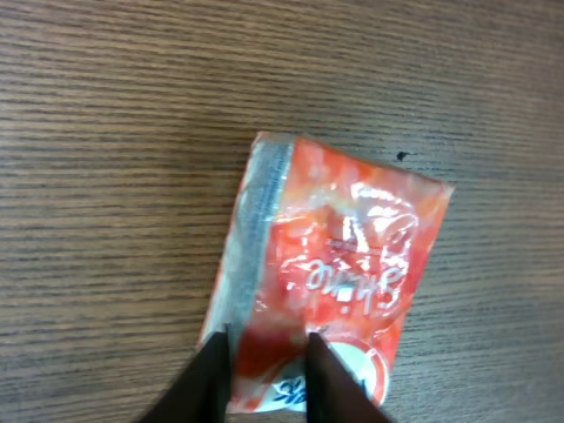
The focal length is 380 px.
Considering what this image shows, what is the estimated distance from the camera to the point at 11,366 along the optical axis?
0.104 m

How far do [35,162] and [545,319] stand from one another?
0.665ft

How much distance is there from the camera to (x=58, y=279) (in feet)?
0.337

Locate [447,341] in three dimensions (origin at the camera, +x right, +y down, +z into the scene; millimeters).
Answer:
(66, 52, 154)

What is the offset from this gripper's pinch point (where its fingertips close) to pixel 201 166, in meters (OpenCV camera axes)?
(-0.019, -0.048, 0.014)

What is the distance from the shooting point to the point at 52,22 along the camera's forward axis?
9.0cm

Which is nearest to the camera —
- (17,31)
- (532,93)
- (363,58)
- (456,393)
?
(17,31)

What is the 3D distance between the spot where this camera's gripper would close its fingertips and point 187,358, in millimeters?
39

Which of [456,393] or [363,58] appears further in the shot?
[456,393]

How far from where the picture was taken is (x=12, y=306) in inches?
3.95

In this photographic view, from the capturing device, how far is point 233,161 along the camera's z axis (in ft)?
0.366

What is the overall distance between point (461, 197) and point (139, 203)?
111 mm

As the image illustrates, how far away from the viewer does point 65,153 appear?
0.097 meters

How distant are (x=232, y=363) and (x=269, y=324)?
1.2 cm

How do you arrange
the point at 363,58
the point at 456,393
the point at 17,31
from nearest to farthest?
1. the point at 17,31
2. the point at 363,58
3. the point at 456,393

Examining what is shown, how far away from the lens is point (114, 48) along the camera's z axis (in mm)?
95

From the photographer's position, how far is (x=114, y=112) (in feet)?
0.322

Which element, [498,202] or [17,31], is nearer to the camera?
[17,31]

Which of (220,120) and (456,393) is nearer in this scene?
(220,120)

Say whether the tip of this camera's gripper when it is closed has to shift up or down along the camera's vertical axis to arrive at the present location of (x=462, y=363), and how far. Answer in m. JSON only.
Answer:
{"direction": "down", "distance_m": 0.028}

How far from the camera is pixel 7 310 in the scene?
0.329ft

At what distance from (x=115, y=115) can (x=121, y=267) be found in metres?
0.042

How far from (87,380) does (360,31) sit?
0.133m

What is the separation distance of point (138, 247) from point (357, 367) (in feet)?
0.222

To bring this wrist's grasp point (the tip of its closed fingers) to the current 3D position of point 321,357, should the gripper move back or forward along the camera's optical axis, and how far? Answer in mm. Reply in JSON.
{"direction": "back", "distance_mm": 18}

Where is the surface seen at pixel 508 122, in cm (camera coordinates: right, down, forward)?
(8.2, -3.2, 14.0)

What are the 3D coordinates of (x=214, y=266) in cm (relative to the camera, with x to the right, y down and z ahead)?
(-2.1, 1.7, 11.6)
